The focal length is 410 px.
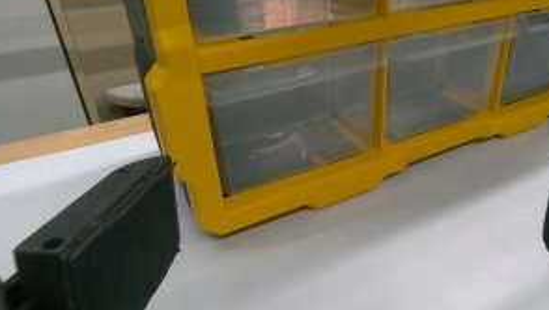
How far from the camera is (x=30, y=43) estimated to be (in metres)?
1.21

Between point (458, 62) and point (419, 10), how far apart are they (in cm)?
6.6

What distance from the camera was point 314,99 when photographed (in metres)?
0.26

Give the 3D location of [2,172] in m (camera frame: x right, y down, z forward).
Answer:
(-0.221, 0.014, 0.356)

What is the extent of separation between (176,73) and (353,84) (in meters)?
0.12

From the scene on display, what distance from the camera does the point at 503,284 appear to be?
0.21 metres

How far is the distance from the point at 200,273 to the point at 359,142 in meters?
0.14

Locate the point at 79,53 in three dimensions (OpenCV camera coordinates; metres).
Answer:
(-0.577, -0.305, 1.265)

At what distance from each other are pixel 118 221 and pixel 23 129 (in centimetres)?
140.7

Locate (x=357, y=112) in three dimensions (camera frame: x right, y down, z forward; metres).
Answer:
(0.057, -0.029, 0.273)

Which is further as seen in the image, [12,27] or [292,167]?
[12,27]

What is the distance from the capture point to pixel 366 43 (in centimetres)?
24.2

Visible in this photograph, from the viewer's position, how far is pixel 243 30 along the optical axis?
215mm

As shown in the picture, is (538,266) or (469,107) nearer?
(538,266)

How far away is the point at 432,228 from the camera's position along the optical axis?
252 millimetres

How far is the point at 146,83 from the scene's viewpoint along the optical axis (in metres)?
0.20

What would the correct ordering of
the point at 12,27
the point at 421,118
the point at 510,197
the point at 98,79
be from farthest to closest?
the point at 98,79, the point at 12,27, the point at 421,118, the point at 510,197

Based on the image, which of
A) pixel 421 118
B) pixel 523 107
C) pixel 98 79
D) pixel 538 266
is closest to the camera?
pixel 538 266

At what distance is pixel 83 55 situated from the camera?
1270mm

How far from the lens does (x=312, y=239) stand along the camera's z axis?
0.25 meters

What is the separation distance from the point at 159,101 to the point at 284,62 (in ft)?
0.23

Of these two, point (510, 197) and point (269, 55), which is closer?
point (269, 55)

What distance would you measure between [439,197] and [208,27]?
0.628ft
